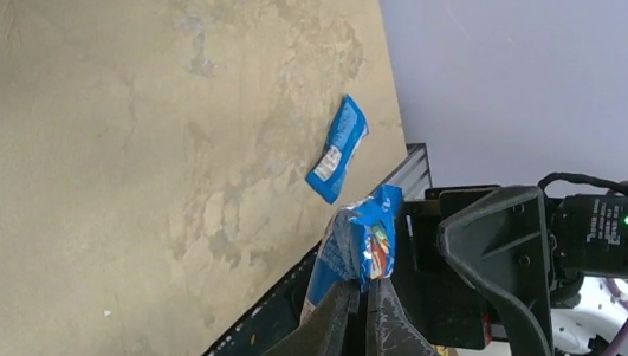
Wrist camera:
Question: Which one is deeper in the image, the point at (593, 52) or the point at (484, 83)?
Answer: the point at (484, 83)

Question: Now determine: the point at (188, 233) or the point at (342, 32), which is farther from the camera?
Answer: the point at (342, 32)

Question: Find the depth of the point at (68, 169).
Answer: 40.0 centimetres

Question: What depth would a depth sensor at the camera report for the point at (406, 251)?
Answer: 30.7 centimetres

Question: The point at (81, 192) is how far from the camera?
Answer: 40.7 centimetres

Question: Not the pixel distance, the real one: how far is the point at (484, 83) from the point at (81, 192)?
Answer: 56.0 centimetres

